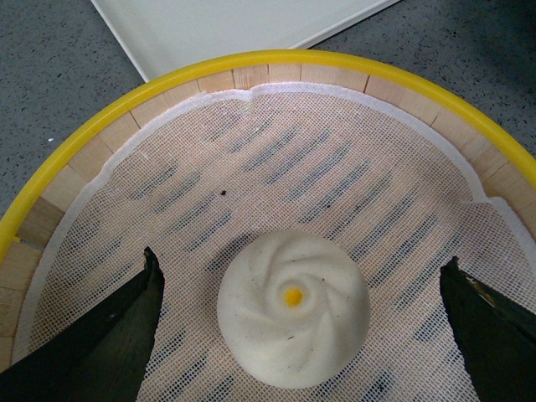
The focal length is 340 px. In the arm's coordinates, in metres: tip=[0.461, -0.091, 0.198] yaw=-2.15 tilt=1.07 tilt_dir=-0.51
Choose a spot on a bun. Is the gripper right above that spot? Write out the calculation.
Bun: at (293, 306)
Where the gripper would land: (298, 288)
Offset right in the image ~ -0.002 m
Offset up in the image ~ -0.006 m
Image right, in the arm's axes = (cos(yaw), sin(yaw)) = (cos(-2.15), sin(-2.15)) = (-0.547, -0.837)
Image up, in the arm's axes = (-sin(yaw), cos(yaw)) = (0.837, -0.547)
Move = offset right * image right + offset up * image up = -0.002 * (-0.547, -0.837) + (-0.006) * (0.837, -0.547) = (-0.004, 0.005) m
Goal = tip + move = (0.461, -0.091) + (-0.004, 0.005) = (0.457, -0.086) m
Length of the move = sqrt((-0.004)**2 + 0.005**2) = 0.006 m
Lined up (within 0.02 m)? 0.006 < 0.02, so yes
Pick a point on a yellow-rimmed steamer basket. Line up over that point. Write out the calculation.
Yellow-rimmed steamer basket: at (352, 66)
Where the gripper would land: (298, 288)
Offset right in the image ~ 0.029 m
Offset up in the image ~ 0.100 m
Image right, in the arm's axes = (cos(yaw), sin(yaw)) = (cos(-2.15), sin(-2.15)) = (-0.547, -0.837)
Image up, in the arm's axes = (-sin(yaw), cos(yaw)) = (0.837, -0.547)
Move = offset right * image right + offset up * image up = 0.029 * (-0.547, -0.837) + 0.100 * (0.837, -0.547) = (0.068, -0.079) m
Goal = tip + move = (0.461, -0.091) + (0.068, -0.079) = (0.529, -0.170) m
Length of the move = sqrt(0.068**2 + (-0.079)**2) = 0.104 m
Lined up before moving (within 0.02 m)? 0.104 >= 0.02, so no
